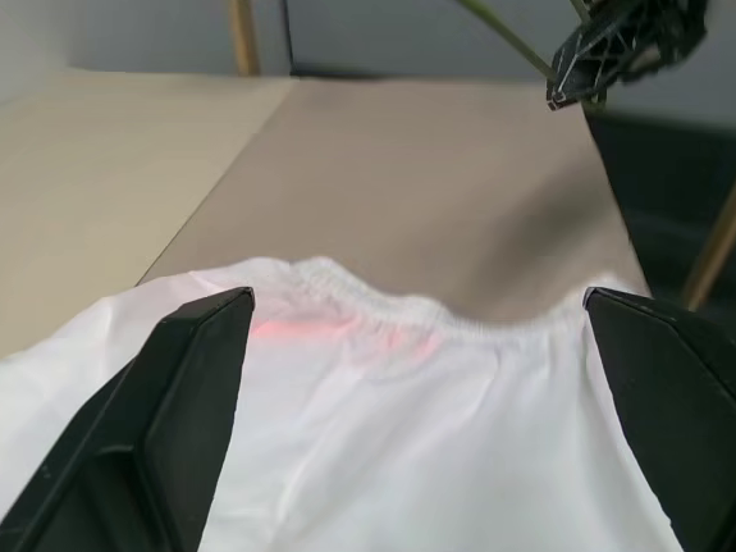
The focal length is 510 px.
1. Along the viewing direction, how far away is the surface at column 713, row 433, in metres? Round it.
0.07 m.
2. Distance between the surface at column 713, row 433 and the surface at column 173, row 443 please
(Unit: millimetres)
71 mm.
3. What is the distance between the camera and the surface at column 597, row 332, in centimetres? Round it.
10 cm.
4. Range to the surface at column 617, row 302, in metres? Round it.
0.09 m.
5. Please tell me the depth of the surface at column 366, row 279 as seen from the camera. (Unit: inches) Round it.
15 in.
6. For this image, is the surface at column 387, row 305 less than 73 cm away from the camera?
Yes.
